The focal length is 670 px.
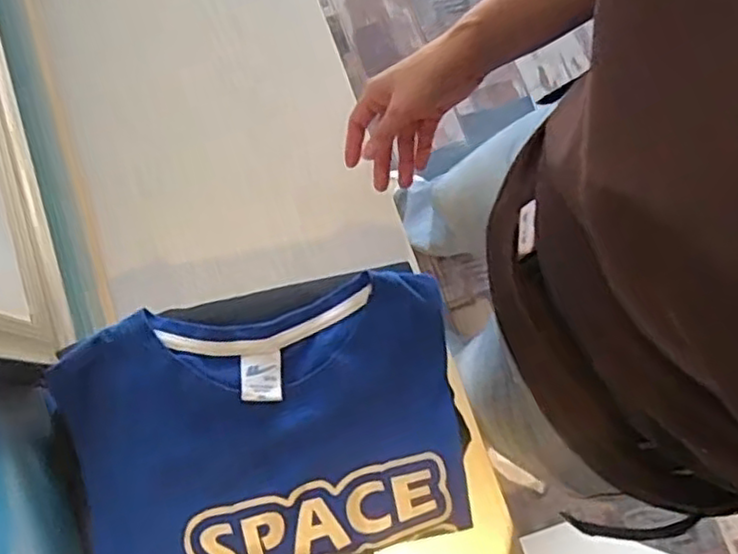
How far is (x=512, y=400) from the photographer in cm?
55.8

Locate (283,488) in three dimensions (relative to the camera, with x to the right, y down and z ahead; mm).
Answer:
(-60, 147, 468)

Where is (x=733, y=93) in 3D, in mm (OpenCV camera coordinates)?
(120, -61, 235)

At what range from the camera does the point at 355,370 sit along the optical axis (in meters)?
0.481

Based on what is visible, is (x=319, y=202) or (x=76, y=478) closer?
(x=76, y=478)

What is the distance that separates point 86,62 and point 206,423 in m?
0.932

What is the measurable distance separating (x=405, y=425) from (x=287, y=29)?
1178 mm

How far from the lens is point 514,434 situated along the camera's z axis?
55.5cm

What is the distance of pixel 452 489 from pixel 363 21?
1.213 metres

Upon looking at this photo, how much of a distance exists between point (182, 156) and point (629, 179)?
121.0cm

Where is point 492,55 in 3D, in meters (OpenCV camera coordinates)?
(0.093, -0.169, 0.520)

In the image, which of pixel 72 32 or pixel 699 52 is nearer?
pixel 699 52

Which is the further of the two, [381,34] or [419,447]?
[381,34]

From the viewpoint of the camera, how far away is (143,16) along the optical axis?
116.4 centimetres

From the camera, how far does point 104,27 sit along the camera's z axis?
1.122 m

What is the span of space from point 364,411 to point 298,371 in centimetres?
5.5

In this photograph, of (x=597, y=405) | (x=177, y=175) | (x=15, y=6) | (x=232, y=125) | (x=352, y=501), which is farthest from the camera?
(x=232, y=125)

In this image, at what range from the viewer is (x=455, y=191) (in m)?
0.822

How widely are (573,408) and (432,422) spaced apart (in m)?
0.100

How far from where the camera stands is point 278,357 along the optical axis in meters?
0.474

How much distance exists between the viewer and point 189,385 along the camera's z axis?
45.7 centimetres

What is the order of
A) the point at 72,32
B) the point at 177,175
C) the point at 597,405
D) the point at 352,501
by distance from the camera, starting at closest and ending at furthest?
the point at 597,405, the point at 352,501, the point at 72,32, the point at 177,175

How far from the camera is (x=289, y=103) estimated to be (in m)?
1.558
